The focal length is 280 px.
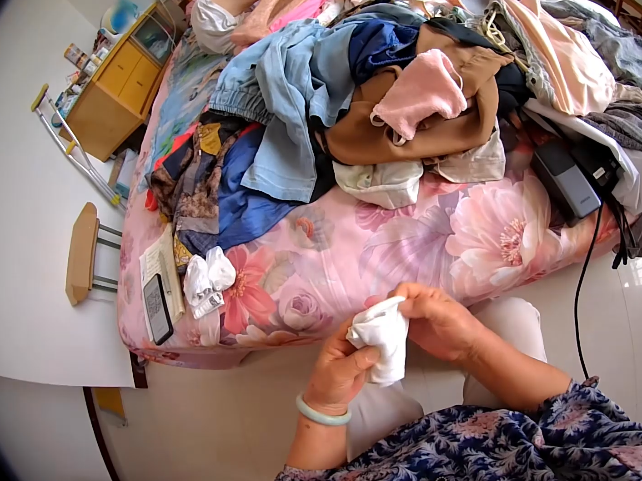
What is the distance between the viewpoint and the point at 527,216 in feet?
1.055

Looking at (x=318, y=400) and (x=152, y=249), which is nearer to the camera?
(x=318, y=400)

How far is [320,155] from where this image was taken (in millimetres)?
462

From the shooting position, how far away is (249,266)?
495mm

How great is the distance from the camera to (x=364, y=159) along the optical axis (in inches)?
16.46

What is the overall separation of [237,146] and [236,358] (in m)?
0.801

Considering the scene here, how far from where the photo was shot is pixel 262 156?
48.5 centimetres

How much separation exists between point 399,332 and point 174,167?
601mm

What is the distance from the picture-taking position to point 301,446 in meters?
0.297

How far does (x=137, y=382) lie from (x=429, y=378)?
65.45 inches

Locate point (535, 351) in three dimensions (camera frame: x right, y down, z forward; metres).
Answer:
(0.317, 0.176, 0.307)

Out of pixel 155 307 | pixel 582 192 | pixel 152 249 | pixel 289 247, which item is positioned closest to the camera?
pixel 582 192

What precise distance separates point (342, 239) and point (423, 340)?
196mm

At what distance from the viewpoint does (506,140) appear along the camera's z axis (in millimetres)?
352

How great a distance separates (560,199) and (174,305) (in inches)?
29.16

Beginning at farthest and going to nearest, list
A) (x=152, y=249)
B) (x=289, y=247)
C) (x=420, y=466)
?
(x=152, y=249)
(x=289, y=247)
(x=420, y=466)

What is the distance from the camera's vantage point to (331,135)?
1.459ft

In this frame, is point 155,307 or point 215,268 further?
point 155,307

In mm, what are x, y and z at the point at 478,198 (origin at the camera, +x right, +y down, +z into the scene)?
(229, -61, 357)

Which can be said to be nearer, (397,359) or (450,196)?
(397,359)

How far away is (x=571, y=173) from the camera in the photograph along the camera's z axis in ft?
0.886

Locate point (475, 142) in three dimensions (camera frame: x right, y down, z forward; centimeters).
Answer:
(20.7, -13.6, 32.1)

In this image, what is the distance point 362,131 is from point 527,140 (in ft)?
0.913
